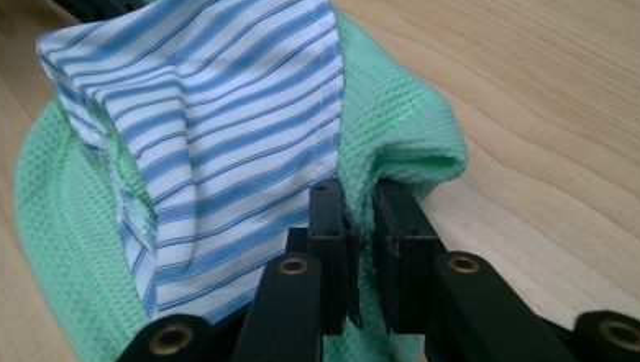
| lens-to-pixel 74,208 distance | 10.6 cm |
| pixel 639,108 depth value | 13.3 cm |
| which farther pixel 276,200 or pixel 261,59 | pixel 261,59 |
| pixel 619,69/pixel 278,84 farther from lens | pixel 619,69 |
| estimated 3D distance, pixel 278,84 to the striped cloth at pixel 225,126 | 2.2 cm |
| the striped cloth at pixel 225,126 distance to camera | 10.9 cm |
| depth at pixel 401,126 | 9.3 cm |
